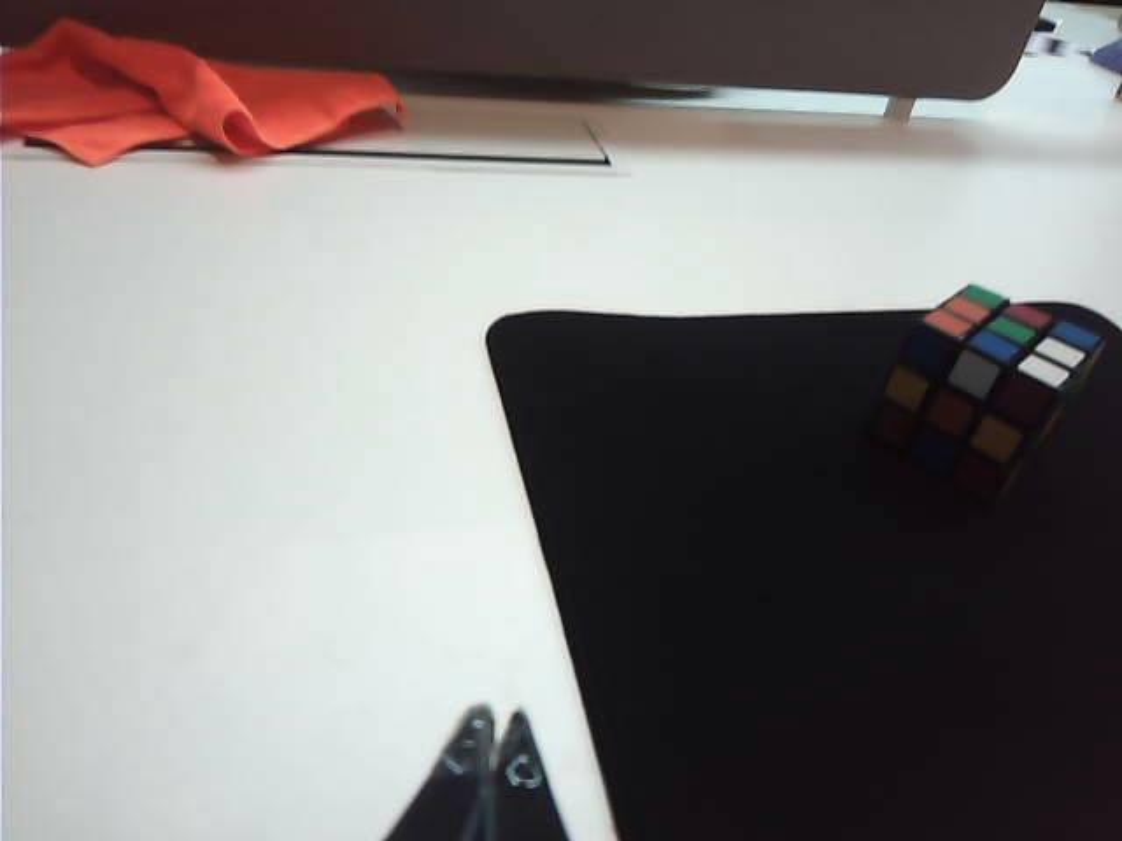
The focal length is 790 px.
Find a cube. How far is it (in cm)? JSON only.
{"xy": [987, 372], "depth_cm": 29.8}
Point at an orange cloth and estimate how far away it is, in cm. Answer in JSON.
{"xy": [92, 91], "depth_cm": 53.3}
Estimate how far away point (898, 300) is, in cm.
45.8
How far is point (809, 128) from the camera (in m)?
0.697
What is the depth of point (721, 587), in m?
0.270
